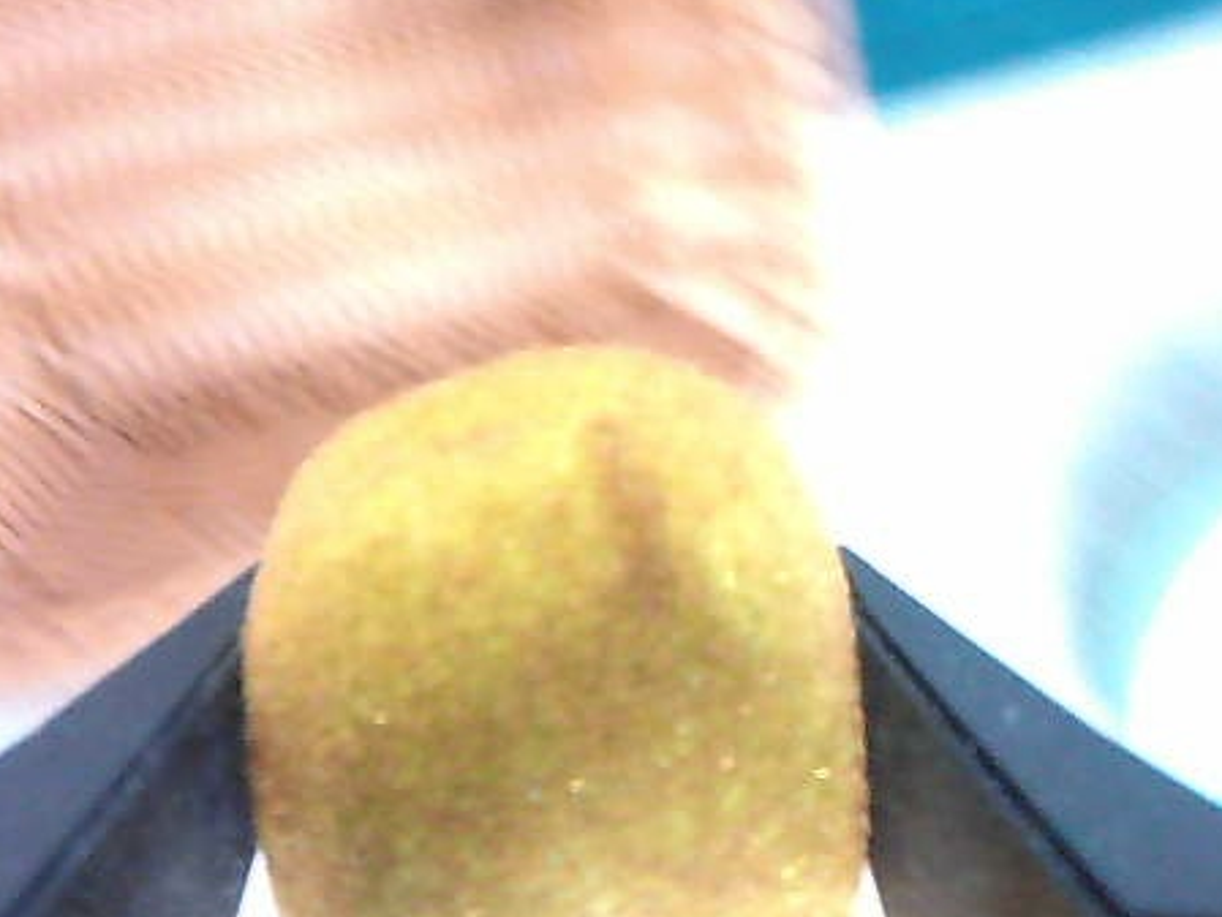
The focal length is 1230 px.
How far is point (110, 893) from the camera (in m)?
0.081
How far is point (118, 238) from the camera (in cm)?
26.8
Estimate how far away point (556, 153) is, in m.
0.274
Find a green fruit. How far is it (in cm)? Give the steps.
Position in the image: (551, 643)
Endpoints: (249, 644), (853, 644)
Apparent size = 853 − 249 = 604 px
Real size ≈ 4.7 cm
Distance from the camera = focal length × real size / apparent size = 1230 × 4.7 / 604 = 9.6 cm
